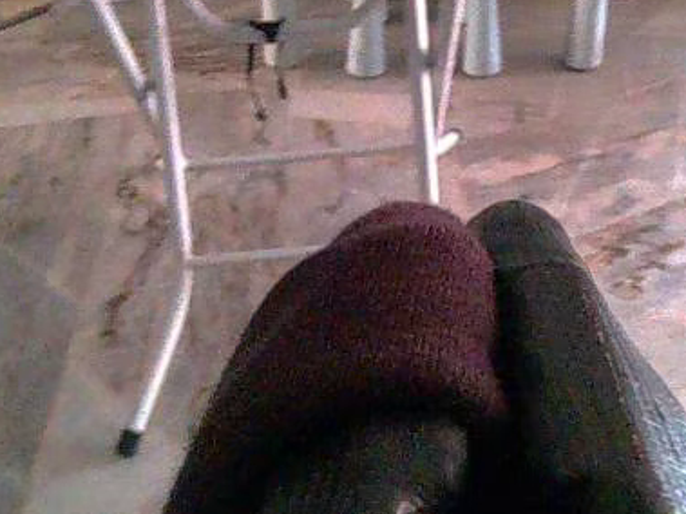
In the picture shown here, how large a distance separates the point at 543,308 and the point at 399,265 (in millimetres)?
15

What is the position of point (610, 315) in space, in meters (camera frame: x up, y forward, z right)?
(-0.006, 0.070, 0.026)

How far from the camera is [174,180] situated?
3.137 feet

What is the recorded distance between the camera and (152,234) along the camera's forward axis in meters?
1.268

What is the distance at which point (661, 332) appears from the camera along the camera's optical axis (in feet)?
3.430

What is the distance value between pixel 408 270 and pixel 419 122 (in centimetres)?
89.3

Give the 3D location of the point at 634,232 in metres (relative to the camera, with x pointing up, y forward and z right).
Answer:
(0.040, 1.186, 0.484)

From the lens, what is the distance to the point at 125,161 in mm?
1417

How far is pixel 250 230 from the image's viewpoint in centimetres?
125.4

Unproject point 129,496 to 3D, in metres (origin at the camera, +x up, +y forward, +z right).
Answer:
(-0.288, 0.940, -0.257)

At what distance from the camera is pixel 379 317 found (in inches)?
2.50

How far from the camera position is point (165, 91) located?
92.2cm

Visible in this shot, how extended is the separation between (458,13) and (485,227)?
0.812 meters

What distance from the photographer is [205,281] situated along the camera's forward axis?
1.182m

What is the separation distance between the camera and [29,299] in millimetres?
1182
